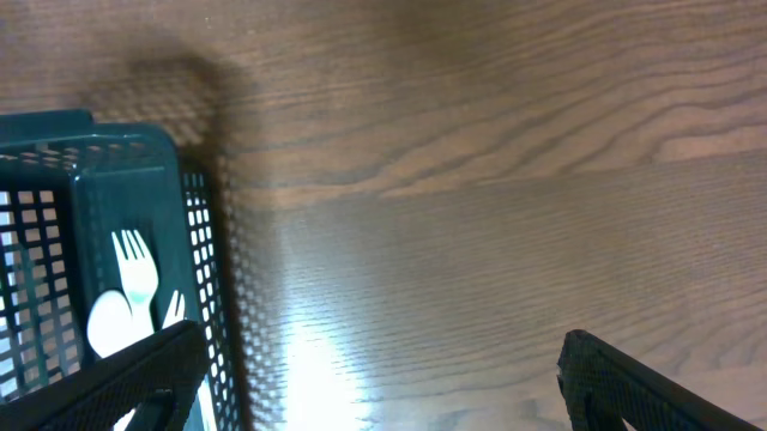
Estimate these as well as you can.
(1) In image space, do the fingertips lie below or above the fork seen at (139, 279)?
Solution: Below
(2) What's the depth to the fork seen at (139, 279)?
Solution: 28.3cm
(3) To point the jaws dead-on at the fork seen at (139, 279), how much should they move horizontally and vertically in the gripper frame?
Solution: Left by 17.7cm and down by 9.0cm
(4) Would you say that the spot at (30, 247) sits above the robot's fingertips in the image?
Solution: Yes
